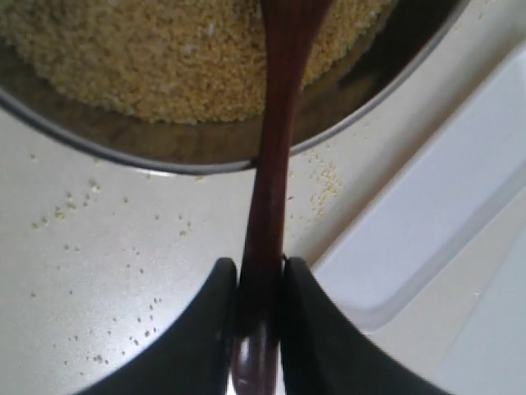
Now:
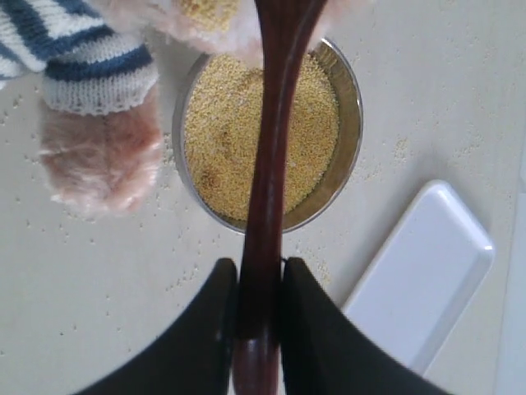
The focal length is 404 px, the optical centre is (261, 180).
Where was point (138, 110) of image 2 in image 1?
out of view
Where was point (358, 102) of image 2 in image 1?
out of view
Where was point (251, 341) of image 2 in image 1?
moved
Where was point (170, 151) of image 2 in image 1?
out of view
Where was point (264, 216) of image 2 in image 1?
moved
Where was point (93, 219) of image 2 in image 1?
out of view
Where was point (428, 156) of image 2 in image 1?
out of view
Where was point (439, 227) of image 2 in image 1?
[508, 112]
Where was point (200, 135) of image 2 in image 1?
out of view
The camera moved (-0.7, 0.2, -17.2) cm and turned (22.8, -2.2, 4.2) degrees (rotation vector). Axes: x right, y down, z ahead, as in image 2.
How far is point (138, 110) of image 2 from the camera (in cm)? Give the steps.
In image 1: out of view, so can't triangulate
Depth ≈ 16.7 cm
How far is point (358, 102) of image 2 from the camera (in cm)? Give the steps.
In image 1: out of view, so can't triangulate
Depth ≈ 28.1 cm
